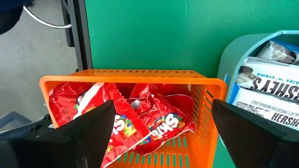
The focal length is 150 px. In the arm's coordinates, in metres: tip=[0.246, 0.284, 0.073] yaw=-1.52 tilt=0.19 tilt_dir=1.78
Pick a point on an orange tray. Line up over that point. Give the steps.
Orange tray: at (200, 135)
Going straight down, the gripper lands at: (168, 84)
Error right in the image ≈ 0.037 m
Error up in the image ≈ -0.050 m
Image right, in the arm's axes = (cos(yaw), sin(yaw)) = (cos(-1.52), sin(-1.52)) = (0.051, -0.999)
Image up, in the arm's axes = (-sin(yaw), cos(yaw)) = (0.999, 0.051)
Move = error right × image right + error up × image up = 0.037 × (0.051, -0.999) + (-0.050) × (0.999, 0.051) = (-0.048, -0.040) m
Goal = tip + move = (0.246, 0.284) + (-0.048, -0.040) = (0.198, 0.244) m
Distance to move = √((-0.048)² + (-0.040)²) = 0.062 m
Lined up before moving (within 0.02 m)? 0.062 ≥ 0.02, so no
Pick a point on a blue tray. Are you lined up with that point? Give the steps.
Blue tray: at (234, 61)
Going straight down, the gripper lands at: (168, 84)
Error right in the image ≈ 0.048 m
Error up in the image ≈ 0.033 m
Image right, in the arm's axes = (cos(yaw), sin(yaw)) = (cos(-1.52), sin(-1.52)) = (0.051, -0.999)
Image up, in the arm's axes = (-sin(yaw), cos(yaw)) = (0.999, 0.051)
Move = error right × image right + error up × image up = 0.048 × (0.051, -0.999) + 0.033 × (0.999, 0.051) = (0.035, -0.046) m
Goal = tip + move = (0.246, 0.284) + (0.035, -0.046) = (0.281, 0.238) m
Distance to move = √(0.035² + (-0.046)²) = 0.058 m
Lined up (within 0.02 m)? 0.058 ≥ 0.02, so no
